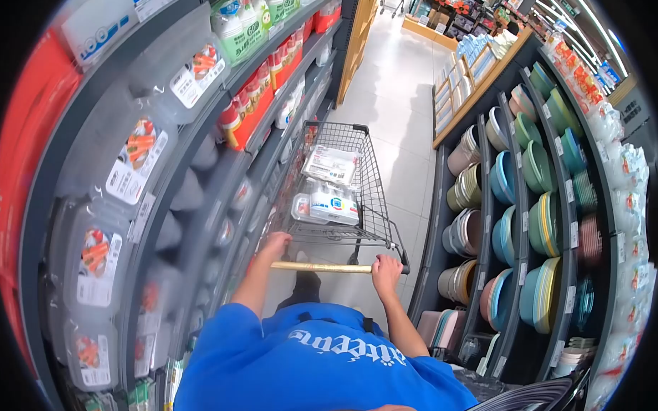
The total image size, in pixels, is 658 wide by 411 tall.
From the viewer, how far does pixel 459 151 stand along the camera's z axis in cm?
166.7

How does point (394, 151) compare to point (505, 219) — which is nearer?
point (505, 219)

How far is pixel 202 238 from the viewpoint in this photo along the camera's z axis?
0.702 m

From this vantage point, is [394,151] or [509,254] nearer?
[509,254]

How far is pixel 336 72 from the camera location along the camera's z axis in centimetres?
164.2

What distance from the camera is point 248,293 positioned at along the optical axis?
0.475 meters

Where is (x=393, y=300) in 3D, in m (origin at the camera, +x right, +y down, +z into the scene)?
(0.197, 0.288, 0.607)

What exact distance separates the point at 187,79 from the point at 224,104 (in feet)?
0.437

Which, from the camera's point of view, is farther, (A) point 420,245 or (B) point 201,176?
(A) point 420,245

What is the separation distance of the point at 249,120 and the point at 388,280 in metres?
0.712

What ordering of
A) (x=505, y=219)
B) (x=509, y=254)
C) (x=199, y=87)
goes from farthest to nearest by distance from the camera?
(x=505, y=219) → (x=509, y=254) → (x=199, y=87)

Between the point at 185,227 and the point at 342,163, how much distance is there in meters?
0.926

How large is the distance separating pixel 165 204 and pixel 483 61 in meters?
2.182

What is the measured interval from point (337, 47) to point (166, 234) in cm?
166.6

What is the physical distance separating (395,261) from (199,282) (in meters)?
0.765

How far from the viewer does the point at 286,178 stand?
1437mm

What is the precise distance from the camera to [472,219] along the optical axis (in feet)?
4.428

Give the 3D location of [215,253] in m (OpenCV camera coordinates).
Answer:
(-0.463, 0.193, 0.796)

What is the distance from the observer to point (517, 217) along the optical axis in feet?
2.780

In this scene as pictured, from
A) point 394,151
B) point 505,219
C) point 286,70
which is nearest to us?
point 286,70

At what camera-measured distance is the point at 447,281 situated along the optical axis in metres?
1.398

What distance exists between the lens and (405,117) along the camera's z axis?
2.241m

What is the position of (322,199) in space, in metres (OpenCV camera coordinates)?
(-0.036, -0.029, 1.161)
